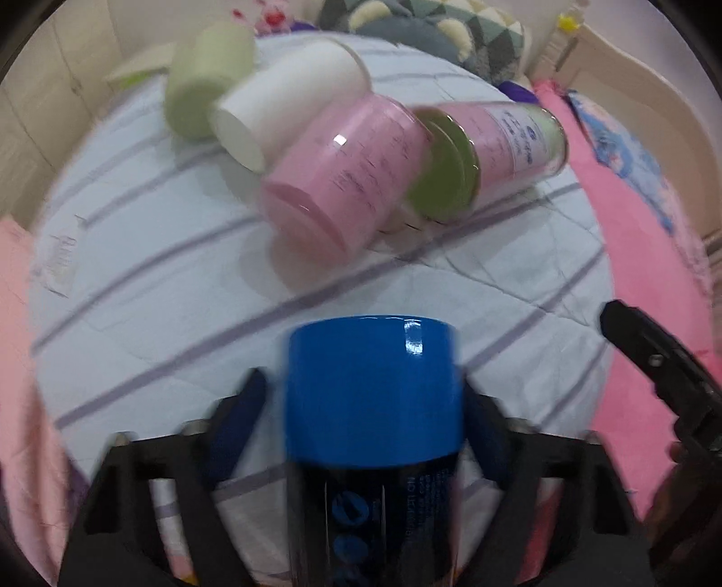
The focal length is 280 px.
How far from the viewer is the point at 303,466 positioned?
0.242 ft

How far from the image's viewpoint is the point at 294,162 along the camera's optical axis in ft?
0.33

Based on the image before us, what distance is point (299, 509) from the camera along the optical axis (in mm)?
69

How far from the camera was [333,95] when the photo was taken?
132mm

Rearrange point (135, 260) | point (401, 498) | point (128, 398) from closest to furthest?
1. point (401, 498)
2. point (128, 398)
3. point (135, 260)

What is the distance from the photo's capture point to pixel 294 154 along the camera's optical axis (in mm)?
103

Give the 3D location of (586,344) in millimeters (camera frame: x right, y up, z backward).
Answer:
(162, -34, -143)

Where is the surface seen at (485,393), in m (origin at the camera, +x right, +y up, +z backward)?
(0.067, -0.050, -0.125)

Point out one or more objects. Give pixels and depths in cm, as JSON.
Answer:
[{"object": "blue cup", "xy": [372, 397], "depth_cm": 7.3}, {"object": "striped quilt", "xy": [158, 271], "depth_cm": 12.7}]

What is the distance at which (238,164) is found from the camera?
156 millimetres

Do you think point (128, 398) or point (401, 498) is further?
point (128, 398)

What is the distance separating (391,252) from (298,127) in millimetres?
87

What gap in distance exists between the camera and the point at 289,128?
0.13 metres

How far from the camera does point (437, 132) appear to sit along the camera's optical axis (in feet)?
0.36

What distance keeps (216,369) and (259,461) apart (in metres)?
0.05

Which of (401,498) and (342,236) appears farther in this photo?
(342,236)

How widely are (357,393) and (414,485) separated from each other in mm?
33

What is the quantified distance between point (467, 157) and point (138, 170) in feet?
0.73
